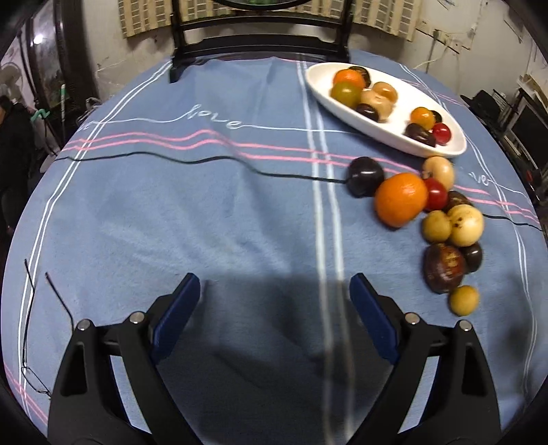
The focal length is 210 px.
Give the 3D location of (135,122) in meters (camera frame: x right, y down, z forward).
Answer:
(-0.183, -0.126, 0.214)

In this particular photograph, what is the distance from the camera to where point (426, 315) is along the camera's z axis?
111mm

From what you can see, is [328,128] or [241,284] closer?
[241,284]

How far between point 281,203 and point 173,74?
0.352m

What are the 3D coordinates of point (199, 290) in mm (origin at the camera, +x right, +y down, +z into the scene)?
(-42, 41, 109)

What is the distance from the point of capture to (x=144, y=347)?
0.170 feet

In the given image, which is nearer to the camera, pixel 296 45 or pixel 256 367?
pixel 256 367

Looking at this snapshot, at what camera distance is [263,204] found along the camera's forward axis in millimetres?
156

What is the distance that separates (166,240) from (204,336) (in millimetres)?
72

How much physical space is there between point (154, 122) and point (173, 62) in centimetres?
20.1

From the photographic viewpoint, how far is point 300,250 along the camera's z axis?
0.140 m

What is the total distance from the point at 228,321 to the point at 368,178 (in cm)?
14.5

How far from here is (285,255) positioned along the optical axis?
5.37 inches

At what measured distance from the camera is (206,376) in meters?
0.090

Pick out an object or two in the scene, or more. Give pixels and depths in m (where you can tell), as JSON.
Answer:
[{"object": "orange", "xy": [400, 199], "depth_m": 0.129}, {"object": "thin black cord", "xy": [164, 157]}]

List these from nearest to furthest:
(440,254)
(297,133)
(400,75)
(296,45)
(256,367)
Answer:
(256,367)
(440,254)
(297,133)
(296,45)
(400,75)

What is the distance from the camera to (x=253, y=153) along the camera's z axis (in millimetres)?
187

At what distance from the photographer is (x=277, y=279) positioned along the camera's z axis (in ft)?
0.417
